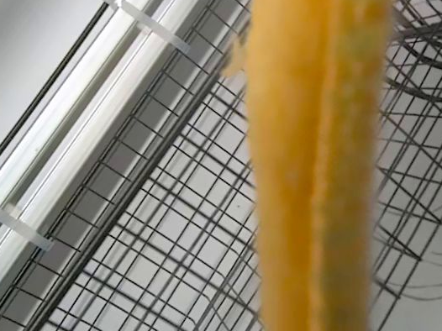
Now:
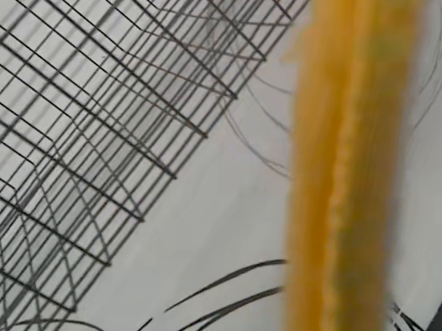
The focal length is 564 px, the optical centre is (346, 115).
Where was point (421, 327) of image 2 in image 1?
out of view
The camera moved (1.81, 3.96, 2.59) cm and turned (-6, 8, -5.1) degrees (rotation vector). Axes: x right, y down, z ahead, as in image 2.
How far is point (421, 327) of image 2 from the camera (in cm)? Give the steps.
Same point in image 1: out of view, so can't triangulate
Depth by eye ≈ 45.1 cm
